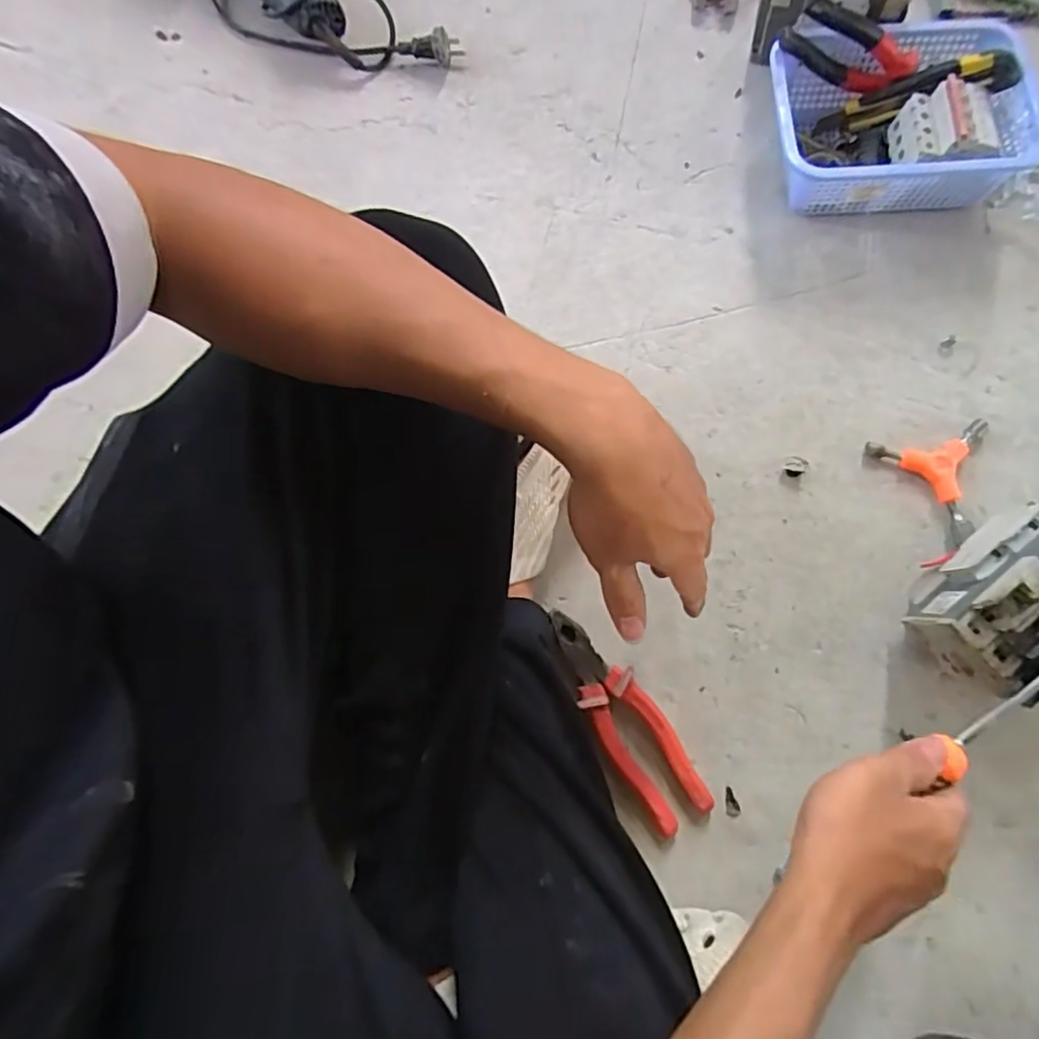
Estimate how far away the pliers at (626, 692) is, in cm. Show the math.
Edges: (550, 617), (676, 816)
Physical size parallel to the image plane: about 18.4 cm
Size in the image = sqrt((676 - 550)^2 + (816 - 617)^2) = 236 px
Focal length: about 640 px
Depth = focal length * physical size / size in the image = 640 * 18.4 / 236 = 49.9 cm
